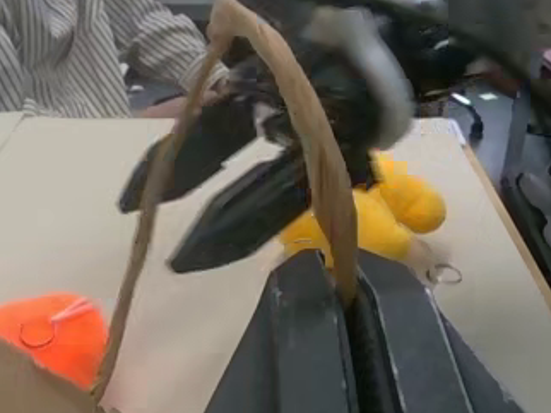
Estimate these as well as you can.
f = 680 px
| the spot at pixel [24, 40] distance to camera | 101 cm. |
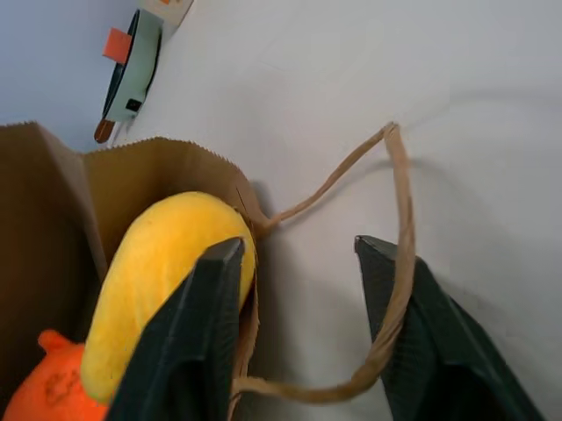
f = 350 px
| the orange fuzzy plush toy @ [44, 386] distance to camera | 14 cm. |
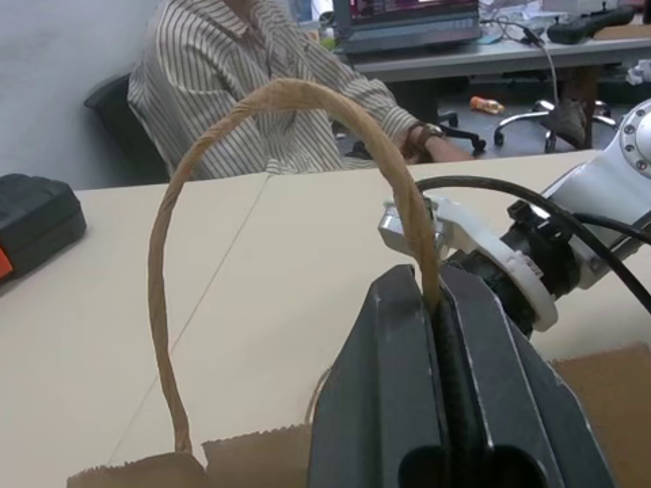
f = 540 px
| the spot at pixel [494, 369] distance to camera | 7 cm. |
